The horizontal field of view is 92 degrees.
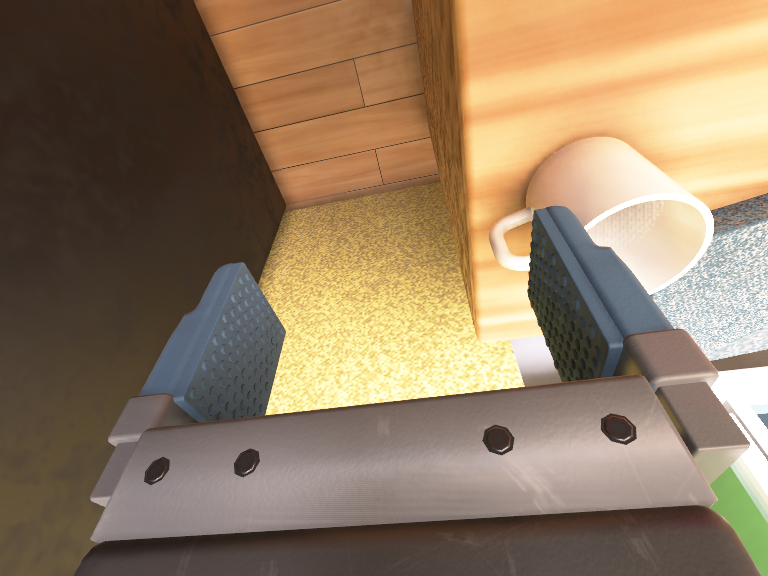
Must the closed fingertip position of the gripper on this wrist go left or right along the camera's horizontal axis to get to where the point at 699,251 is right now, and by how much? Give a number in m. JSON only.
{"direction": "right", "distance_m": 0.198}

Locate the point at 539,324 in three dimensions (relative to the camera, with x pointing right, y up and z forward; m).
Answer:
(0.052, -0.012, 0.123)

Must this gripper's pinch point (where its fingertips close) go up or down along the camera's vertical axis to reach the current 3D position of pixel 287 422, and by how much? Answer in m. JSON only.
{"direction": "down", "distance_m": 0.028}

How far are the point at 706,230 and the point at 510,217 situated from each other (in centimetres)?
12.0

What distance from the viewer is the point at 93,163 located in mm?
481

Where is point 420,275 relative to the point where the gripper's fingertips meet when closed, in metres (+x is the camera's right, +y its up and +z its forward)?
(0.075, 0.023, 0.654)

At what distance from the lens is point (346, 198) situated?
1.12m

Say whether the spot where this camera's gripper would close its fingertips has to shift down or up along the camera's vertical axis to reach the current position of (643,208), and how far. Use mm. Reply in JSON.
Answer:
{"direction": "up", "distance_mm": 58}

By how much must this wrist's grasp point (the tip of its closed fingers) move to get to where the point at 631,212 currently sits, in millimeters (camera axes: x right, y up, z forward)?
(195, 57, 163)

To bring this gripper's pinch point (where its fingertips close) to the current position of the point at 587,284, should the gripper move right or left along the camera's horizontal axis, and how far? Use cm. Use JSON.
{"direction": "right", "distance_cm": 4.5}

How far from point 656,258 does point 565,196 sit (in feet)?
0.28

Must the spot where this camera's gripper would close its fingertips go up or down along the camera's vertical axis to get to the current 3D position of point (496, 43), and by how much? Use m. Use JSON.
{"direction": "up", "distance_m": 0.152}

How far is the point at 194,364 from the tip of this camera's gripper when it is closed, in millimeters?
67

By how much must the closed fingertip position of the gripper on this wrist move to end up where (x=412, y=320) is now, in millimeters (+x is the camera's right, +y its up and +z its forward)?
(51, -65, 569)

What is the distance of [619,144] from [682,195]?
7.2 centimetres

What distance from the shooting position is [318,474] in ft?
0.20

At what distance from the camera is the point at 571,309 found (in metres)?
0.09

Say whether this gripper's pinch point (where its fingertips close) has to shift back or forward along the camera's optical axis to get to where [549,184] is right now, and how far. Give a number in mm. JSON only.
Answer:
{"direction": "forward", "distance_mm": 137}

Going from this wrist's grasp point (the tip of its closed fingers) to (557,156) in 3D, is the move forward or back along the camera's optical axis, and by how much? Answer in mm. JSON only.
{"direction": "forward", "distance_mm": 143}

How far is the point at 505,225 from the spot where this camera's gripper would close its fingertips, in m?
0.19
